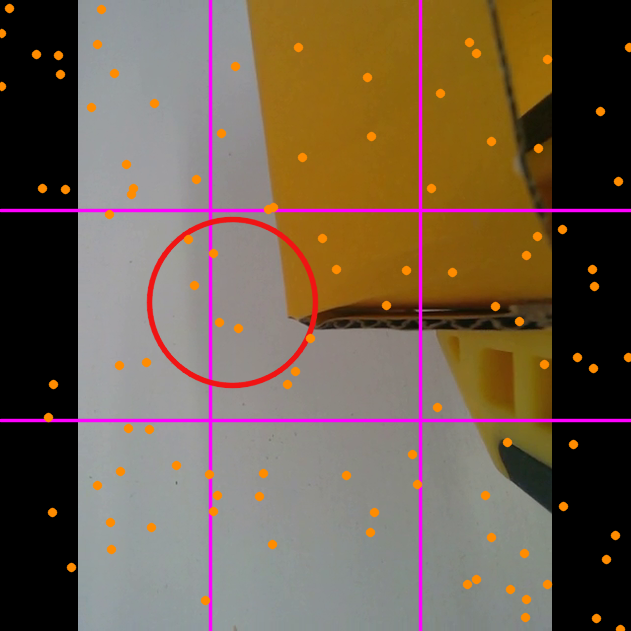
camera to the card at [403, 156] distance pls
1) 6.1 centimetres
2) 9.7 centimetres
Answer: 1
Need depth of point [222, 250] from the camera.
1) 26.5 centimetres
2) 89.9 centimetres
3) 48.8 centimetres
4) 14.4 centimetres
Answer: 1
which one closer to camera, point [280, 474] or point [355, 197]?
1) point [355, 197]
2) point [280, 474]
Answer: 1
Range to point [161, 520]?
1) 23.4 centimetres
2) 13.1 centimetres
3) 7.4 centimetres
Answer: 1
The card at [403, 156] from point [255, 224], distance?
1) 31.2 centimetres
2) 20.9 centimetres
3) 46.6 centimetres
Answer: 2
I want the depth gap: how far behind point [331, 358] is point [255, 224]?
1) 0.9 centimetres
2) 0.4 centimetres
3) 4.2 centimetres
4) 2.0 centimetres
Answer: 3
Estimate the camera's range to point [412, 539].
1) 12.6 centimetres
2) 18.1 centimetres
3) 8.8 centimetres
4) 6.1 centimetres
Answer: 2
